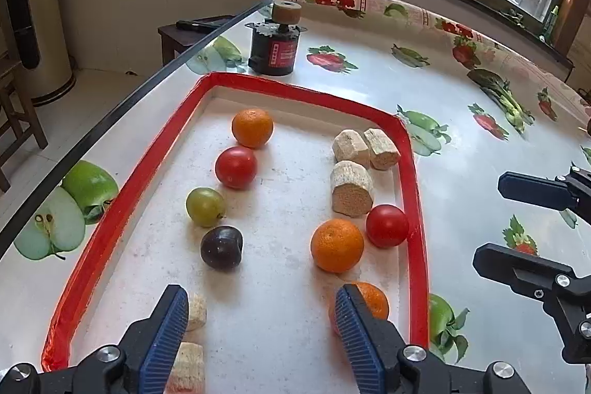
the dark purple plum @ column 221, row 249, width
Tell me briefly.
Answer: The dark purple plum @ column 221, row 249 measures 0.025m across.
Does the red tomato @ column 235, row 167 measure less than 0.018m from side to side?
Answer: no
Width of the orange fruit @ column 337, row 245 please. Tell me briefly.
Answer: The real width of the orange fruit @ column 337, row 245 is roughly 0.034m.
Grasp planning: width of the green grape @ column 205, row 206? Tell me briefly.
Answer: The real-world width of the green grape @ column 205, row 206 is close to 0.026m.
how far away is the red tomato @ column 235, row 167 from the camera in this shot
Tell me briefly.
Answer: The camera is separated from the red tomato @ column 235, row 167 by 0.229m.
